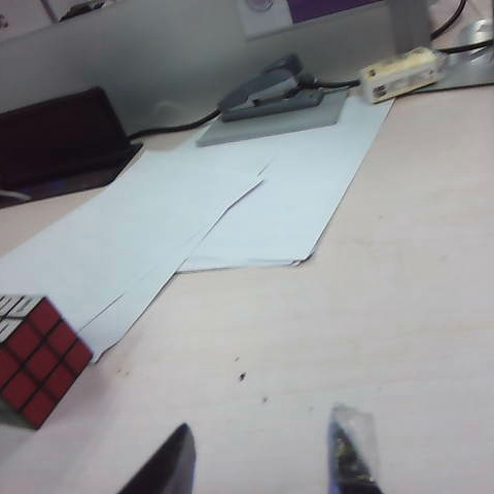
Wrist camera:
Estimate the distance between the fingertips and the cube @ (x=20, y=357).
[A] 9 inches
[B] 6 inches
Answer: A
